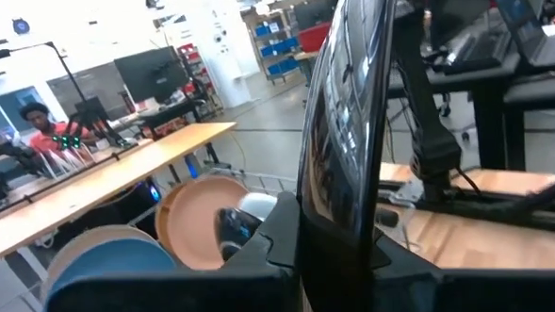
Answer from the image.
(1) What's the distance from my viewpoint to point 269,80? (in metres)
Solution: 5.753 metres
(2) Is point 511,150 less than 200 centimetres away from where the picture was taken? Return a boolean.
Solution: True
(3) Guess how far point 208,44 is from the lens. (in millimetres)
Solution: 5418 millimetres
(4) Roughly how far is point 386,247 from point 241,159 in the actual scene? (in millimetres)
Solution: 3513 millimetres
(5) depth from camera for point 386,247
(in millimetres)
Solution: 67 millimetres
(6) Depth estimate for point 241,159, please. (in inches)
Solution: 139.9 inches
